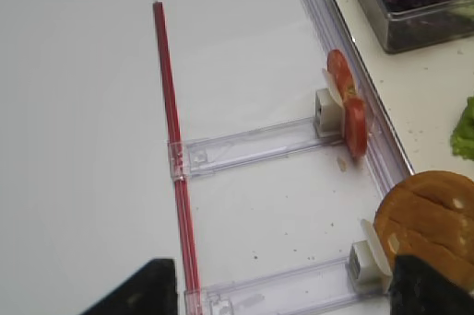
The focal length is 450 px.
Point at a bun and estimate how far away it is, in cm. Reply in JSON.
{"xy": [437, 216], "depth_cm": 29.5}
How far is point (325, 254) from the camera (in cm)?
34.4
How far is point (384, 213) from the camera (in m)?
0.33
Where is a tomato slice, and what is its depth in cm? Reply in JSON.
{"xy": [355, 120], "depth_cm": 33.9}
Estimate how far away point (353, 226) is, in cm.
35.5
